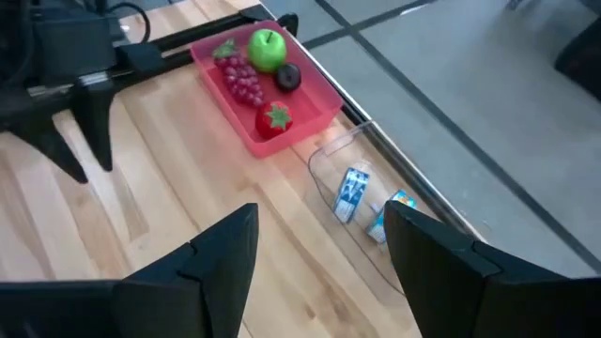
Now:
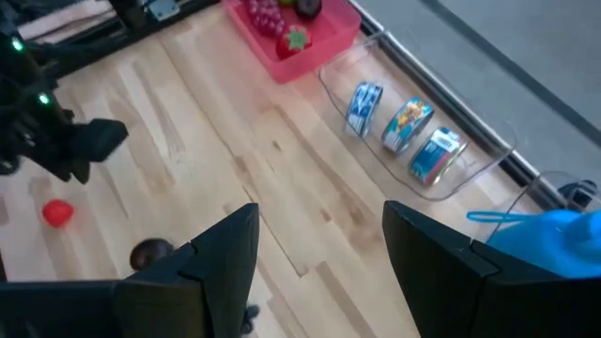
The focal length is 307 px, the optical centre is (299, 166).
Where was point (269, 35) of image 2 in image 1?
[246, 104]
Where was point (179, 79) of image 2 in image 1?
[144, 146]
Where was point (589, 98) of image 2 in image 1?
[508, 159]
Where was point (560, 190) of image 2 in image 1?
hidden
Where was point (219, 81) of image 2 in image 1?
[190, 151]
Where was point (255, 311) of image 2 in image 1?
out of view
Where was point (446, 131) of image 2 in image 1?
hidden
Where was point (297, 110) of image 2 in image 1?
[276, 189]
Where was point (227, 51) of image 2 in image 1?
[200, 117]
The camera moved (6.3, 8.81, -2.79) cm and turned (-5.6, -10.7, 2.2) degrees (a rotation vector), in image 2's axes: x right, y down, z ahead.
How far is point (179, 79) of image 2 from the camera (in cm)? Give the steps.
In image 1: (144, 146)
Lens distortion: small
Without the rotation = (144, 146) rotated by (5.6, 10.7, -2.2) degrees = (208, 123)
Parallax in y = 123 - 79 = 44 px
Pixels from centre = 123 - 166 = -43 px
Depth = (focal length · move down - pixels from centre · move ahead) / parallax = (307 · 8.81 - (-43) · (-2.79)) / 44 = (2704.67 - 119.97) / 44 = 2584.7 / 44 = 58.7 cm
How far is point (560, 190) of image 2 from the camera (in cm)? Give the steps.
In image 1: hidden, so can't triangulate
Depth by eye ≈ 44.8 cm
